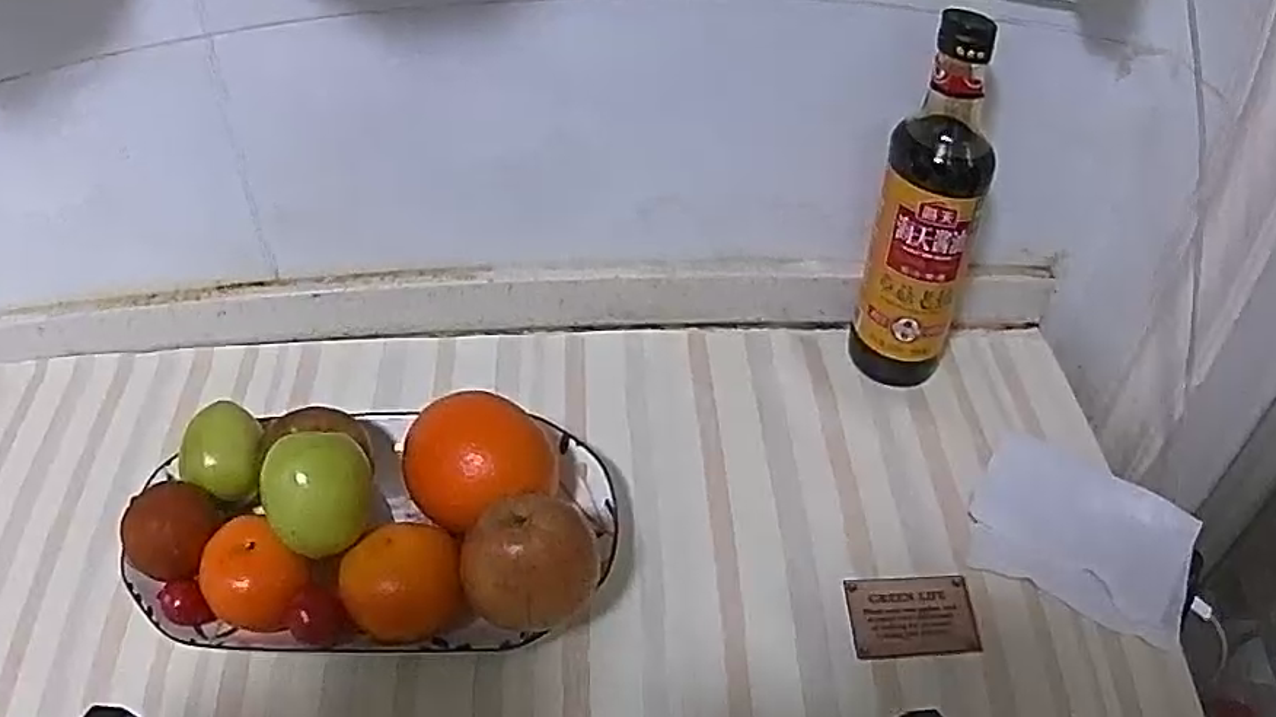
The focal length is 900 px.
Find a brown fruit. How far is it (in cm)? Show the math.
Location: (529, 561)
Opposite edges: (529, 493), (529, 630)
Apparent size = 630 - 493 = 137 px
Actual size: about 6.1 cm
Distance = focal length * actual size / apparent size = 900 * 6.1 / 137 = 40.1 cm
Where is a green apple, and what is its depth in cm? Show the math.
Location: (318, 475)
Opposite edges: (316, 433), (316, 557)
Apparent size = 557 - 433 = 124 px
Actual size: about 5.9 cm
Distance = focal length * actual size / apparent size = 900 * 5.9 / 124 = 42.8 cm
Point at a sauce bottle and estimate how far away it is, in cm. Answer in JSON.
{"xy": [941, 166], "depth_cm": 42.9}
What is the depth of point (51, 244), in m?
0.55
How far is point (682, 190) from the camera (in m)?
0.53
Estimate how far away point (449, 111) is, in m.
0.49
